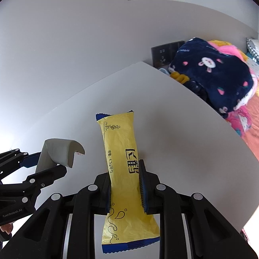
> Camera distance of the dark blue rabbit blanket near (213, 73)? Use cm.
Around 25.4 centimeters.
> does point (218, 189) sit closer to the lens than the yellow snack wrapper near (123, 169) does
No.
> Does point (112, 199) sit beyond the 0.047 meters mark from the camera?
Yes.
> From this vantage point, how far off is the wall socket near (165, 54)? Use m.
Around 0.357 meters.
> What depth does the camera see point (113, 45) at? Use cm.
Around 27.3 centimeters.
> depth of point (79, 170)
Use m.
Around 0.195 meters.
